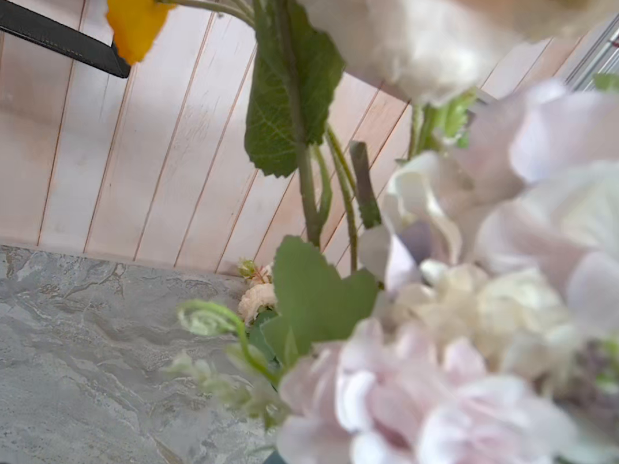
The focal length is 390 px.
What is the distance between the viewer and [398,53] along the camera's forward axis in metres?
0.08

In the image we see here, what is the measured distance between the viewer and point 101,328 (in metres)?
0.40

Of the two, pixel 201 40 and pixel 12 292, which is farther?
pixel 201 40

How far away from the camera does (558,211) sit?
0.08 metres

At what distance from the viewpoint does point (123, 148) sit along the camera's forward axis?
478 millimetres

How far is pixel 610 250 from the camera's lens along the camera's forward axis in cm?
7.6

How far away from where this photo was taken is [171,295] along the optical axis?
50.9 cm

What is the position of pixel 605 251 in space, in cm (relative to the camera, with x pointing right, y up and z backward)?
(4.5, -0.3, -7.6)

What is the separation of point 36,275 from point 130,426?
0.708 ft

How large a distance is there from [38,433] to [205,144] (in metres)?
0.39

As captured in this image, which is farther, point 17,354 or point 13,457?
point 17,354

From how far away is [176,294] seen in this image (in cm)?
51.8

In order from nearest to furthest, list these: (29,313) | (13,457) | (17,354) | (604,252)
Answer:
(604,252) → (13,457) → (17,354) → (29,313)

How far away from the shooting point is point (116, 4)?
201 millimetres

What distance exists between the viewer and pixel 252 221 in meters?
0.65

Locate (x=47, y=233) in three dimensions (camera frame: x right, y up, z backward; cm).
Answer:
(-36.2, 0.0, -47.0)

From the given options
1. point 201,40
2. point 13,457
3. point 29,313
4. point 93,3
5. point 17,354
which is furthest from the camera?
point 201,40

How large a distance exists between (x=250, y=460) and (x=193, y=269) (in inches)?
12.97

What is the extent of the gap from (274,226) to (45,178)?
14.53 inches

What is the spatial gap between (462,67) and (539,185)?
2.4 cm

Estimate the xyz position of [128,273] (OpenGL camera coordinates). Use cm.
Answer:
(-25.2, -5.4, -49.8)

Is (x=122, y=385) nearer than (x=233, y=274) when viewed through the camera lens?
Yes

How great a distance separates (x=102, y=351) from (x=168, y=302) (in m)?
0.13
